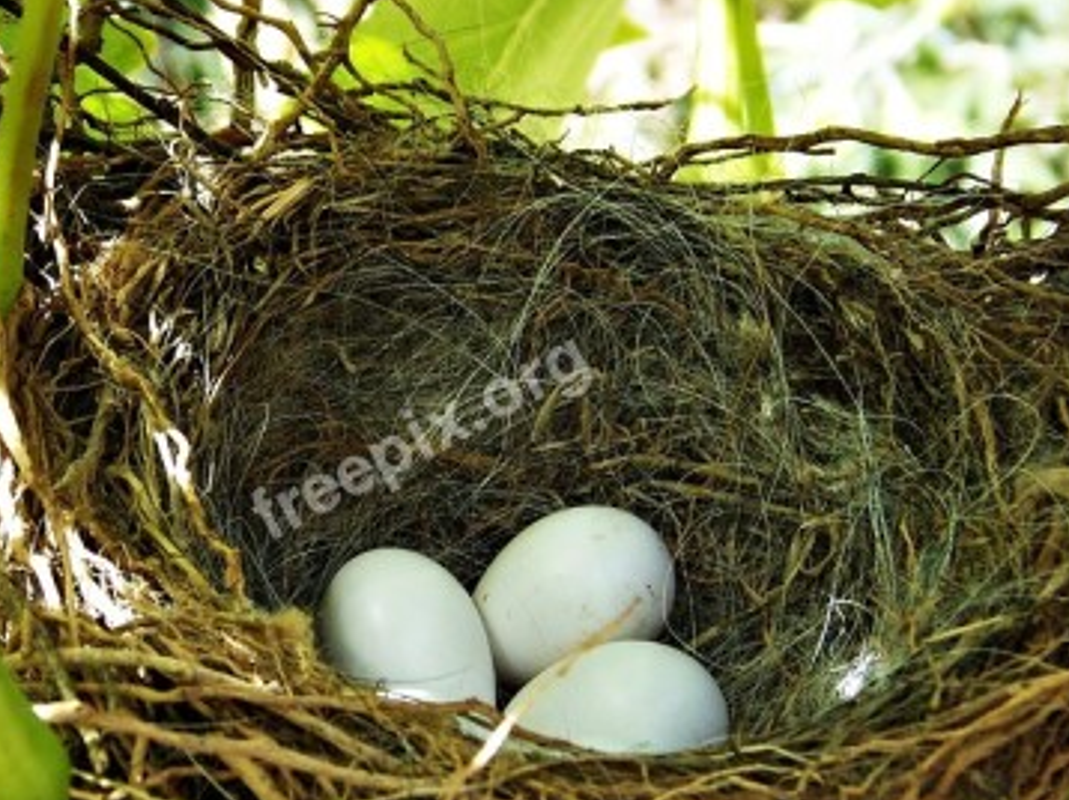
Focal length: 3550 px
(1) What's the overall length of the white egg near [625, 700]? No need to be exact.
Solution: 2 cm.
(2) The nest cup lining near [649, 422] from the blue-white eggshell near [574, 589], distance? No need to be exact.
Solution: 2 cm.
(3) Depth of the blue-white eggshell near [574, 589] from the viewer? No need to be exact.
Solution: 33 cm.
